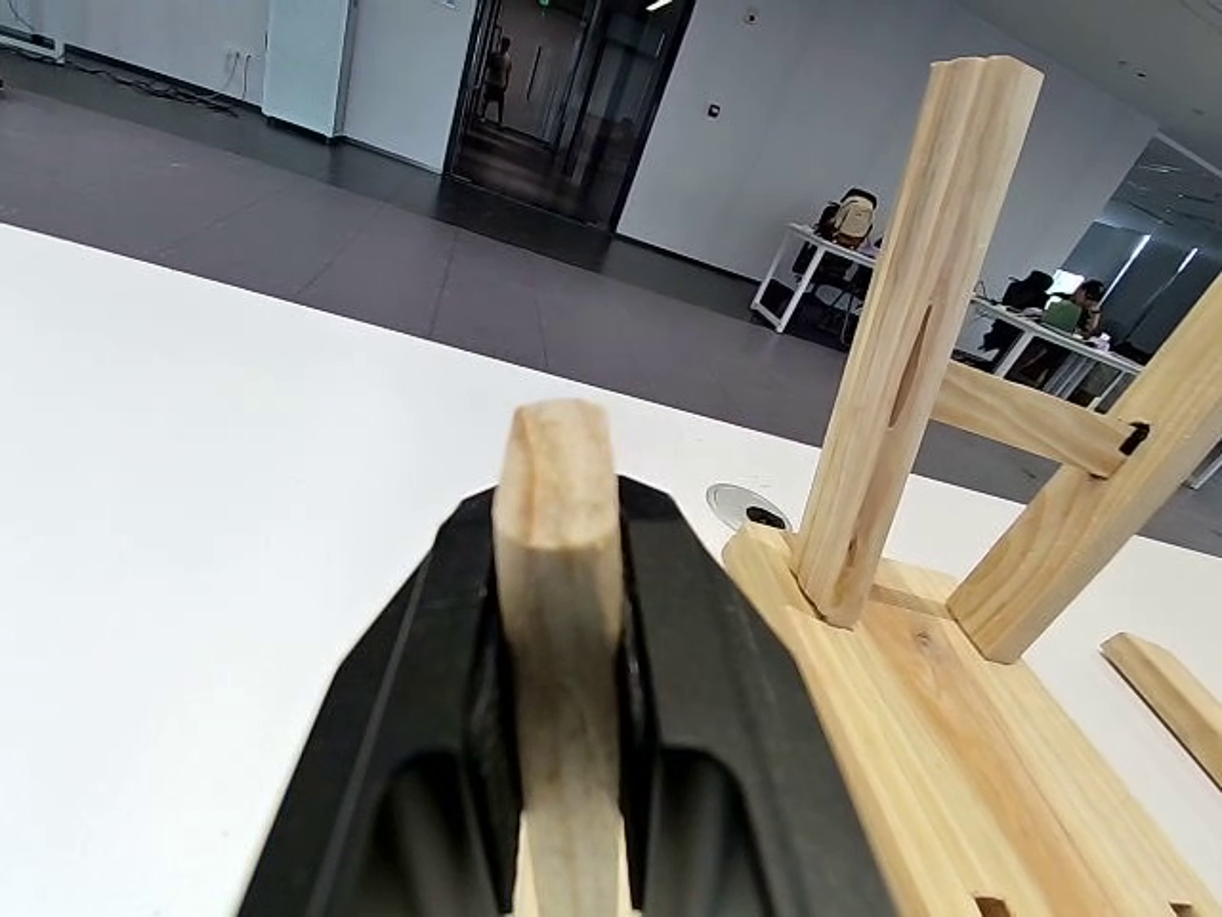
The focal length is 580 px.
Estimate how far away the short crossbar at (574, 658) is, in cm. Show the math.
Real span ≈ 1.1 cm
Edge pixels: (514, 662), (615, 656)
Apparent span = √((615 - 514)² + (662 - 656)²) = 101 px
Distance = focal length × real span / apparent span = 580 × 1.1 / 101 = 6.3 cm
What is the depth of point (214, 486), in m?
0.25
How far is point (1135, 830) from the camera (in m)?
0.23
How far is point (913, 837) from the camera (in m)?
0.19
